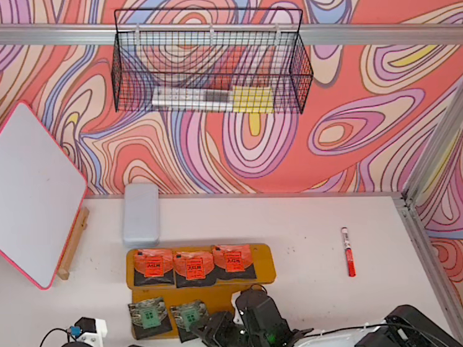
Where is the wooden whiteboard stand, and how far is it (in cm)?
(75, 246), 105.4 cm
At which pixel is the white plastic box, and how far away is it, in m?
(142, 200), 1.193 m
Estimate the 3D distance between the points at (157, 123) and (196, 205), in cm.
24.1
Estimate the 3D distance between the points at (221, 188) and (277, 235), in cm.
21.4
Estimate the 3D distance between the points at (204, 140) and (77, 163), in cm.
33.3
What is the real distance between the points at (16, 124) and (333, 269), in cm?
78.4
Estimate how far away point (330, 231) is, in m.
1.15
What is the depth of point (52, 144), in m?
1.10
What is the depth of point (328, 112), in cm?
108.0
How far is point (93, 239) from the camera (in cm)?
113.0
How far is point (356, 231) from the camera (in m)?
1.14
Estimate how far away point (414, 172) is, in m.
1.21
